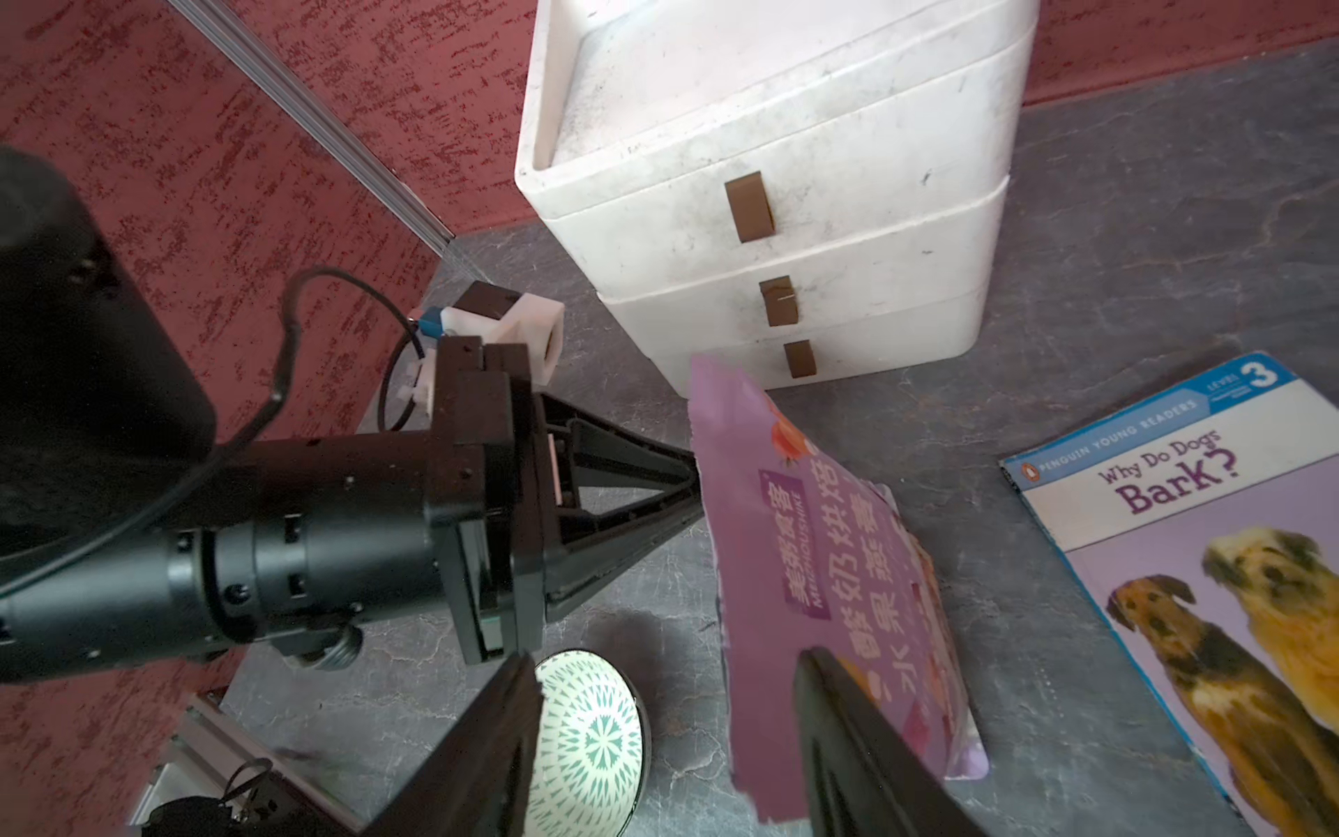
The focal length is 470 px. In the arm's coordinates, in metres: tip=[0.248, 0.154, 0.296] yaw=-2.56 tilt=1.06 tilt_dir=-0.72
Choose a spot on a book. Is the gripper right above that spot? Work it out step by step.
Book: pixel (1194, 580)
Where the gripper would land: (725, 686)
Gap right in the picture ≈ 0.201 m
Gap up in the picture ≈ 0.057 m
Picture right, in the arm's axes = (cos(yaw), sin(yaw)) = (cos(-2.56), sin(-2.56)) = (-0.836, -0.549)
Picture up, in the arm's axes = (-sin(yaw), cos(yaw)) = (0.549, -0.836)
Move = gap right × picture right + gap up × picture up = 0.201 × (-0.836, -0.549) + 0.057 × (0.549, -0.836) = (-0.137, -0.158) m
Goal = tip + move = (0.248, 0.154) + (-0.137, -0.158) = (0.111, -0.004) m
Length of the move = √((-0.137)² + (-0.158)²) = 0.209 m
Lined up (within 0.02 m)? 0.209 ≥ 0.02, so no
